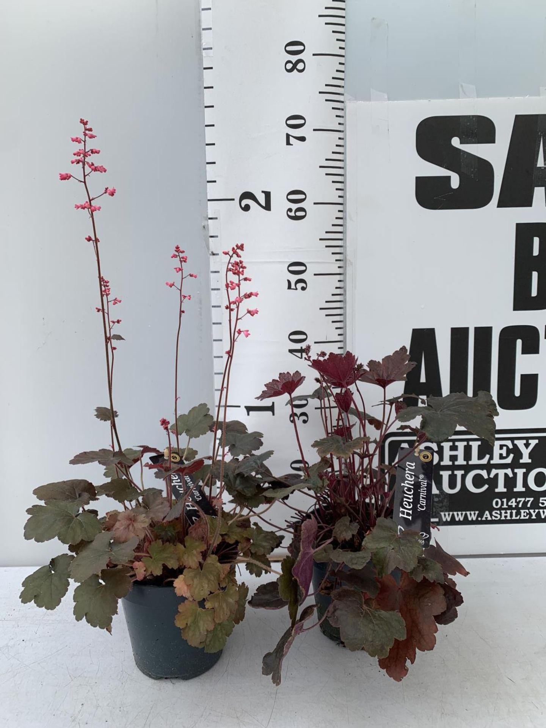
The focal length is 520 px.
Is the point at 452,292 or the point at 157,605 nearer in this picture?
the point at 157,605

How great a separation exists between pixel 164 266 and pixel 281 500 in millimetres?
571

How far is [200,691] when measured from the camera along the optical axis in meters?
0.85

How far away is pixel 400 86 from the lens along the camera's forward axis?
1.11 meters

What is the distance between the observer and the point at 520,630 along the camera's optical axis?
3.23 ft

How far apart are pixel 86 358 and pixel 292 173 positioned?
617mm

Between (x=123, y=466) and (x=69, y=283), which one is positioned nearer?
(x=123, y=466)

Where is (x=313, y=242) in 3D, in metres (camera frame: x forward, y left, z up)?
(1.12, -0.09, 0.26)

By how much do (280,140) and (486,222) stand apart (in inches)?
18.9

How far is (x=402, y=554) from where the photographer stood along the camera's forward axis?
718mm

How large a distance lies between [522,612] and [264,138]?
1.09m

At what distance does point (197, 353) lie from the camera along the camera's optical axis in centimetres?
120

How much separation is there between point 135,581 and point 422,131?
1034mm

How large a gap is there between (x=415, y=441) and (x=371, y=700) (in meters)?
0.43

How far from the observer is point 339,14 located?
1060 millimetres

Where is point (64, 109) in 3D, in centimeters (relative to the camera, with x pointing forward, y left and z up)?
(113, 45, 55)

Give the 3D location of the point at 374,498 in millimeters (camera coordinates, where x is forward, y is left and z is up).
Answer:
(926, -180, -238)

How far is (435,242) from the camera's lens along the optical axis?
1.15 metres

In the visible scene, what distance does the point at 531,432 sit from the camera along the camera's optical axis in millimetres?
1209

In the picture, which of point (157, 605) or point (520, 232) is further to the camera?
point (520, 232)

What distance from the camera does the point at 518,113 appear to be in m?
1.12
